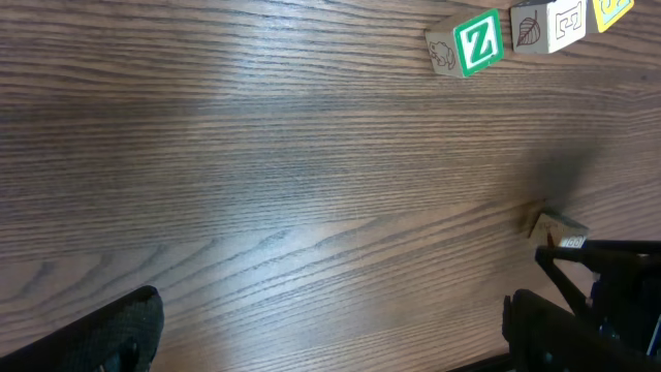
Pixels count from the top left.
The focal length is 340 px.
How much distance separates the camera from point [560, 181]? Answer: 12.0 in.
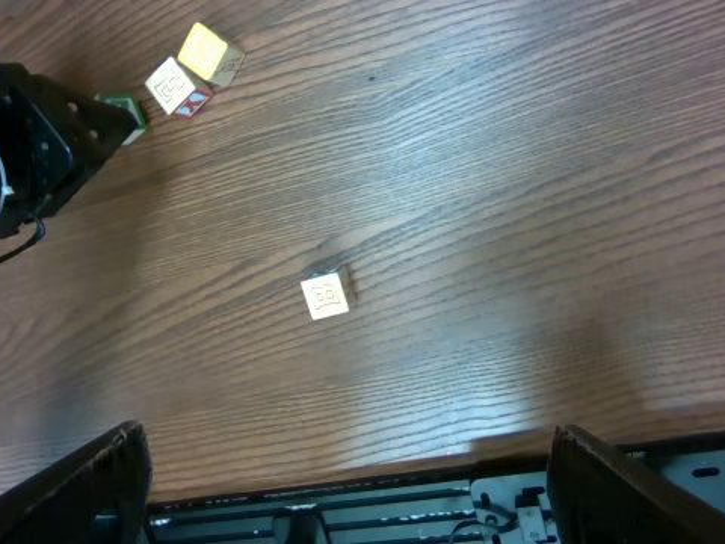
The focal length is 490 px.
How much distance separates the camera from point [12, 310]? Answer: 18.1 in.
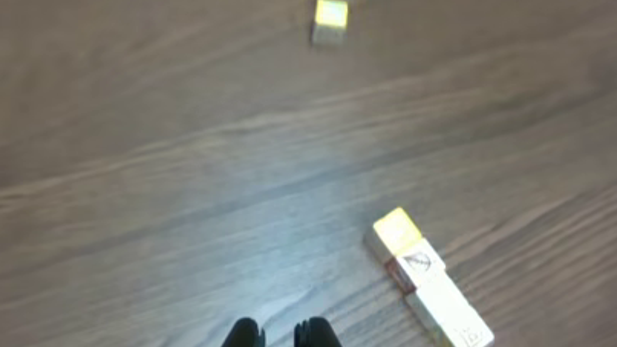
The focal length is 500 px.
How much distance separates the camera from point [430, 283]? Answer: 15.2 in.
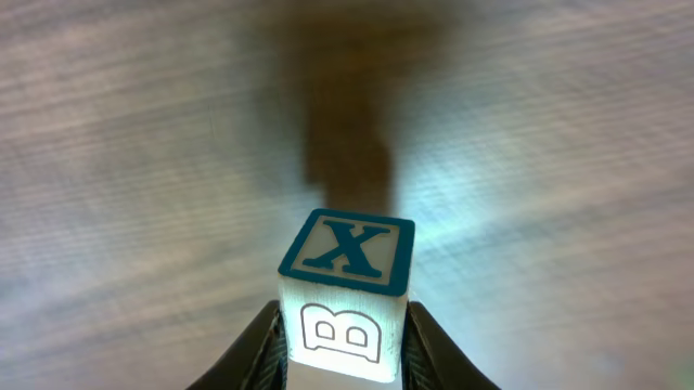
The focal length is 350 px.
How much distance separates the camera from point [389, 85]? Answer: 3.8 in.
